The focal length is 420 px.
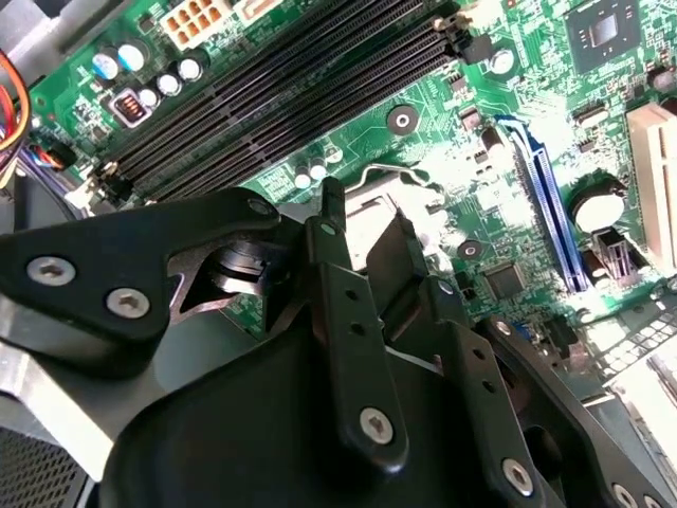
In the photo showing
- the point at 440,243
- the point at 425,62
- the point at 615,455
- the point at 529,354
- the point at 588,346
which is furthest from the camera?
the point at 588,346

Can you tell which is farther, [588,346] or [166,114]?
[588,346]

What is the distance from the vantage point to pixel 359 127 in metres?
0.155

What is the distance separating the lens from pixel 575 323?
0.743ft

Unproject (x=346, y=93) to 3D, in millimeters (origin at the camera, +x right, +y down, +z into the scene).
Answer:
(3, -54, 142)

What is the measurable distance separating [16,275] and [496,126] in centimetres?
15.1

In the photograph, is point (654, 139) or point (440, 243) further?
point (440, 243)

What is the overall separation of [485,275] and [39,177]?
0.194 meters

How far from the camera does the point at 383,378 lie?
7.4 centimetres

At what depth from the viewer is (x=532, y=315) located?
0.224 meters

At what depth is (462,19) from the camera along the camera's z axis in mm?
121

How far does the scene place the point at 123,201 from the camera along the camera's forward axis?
0.156 m

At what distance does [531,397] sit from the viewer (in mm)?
102

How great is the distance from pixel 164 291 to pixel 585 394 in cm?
21.3

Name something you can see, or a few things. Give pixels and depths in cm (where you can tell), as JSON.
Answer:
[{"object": "thin bent wire lever", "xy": [389, 167]}, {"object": "long blue connector", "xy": [550, 206], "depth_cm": 17.1}]

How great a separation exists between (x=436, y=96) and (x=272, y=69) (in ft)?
0.190

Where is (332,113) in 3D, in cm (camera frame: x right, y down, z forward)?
(-0.2, -4.8, 14.6)

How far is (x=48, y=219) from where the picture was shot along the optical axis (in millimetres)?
191
